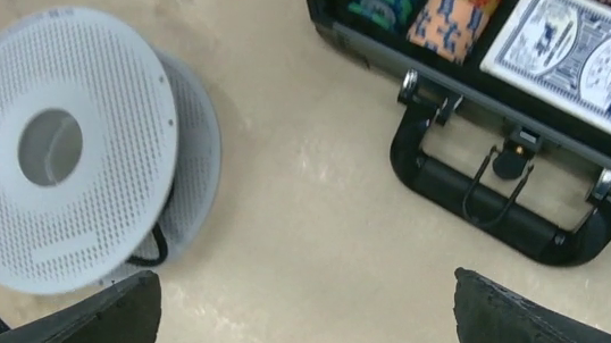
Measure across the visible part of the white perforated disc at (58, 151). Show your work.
Actual size ≈ 19.5 cm
Edge pixels: (11, 286), (106, 14)
Apparent size = sqrt((106 - 11)^2 + (286 - 14)^2) = 288 px
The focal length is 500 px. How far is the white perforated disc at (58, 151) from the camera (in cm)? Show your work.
Depth = focal length * actual size / apparent size = 500 * 19.5 / 288 = 33.9 cm
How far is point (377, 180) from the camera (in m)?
0.340
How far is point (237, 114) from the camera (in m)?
0.373
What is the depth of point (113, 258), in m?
0.312
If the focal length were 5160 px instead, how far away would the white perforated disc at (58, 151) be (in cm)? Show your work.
Depth = focal length * actual size / apparent size = 5160 * 19.5 / 288 = 349.4 cm
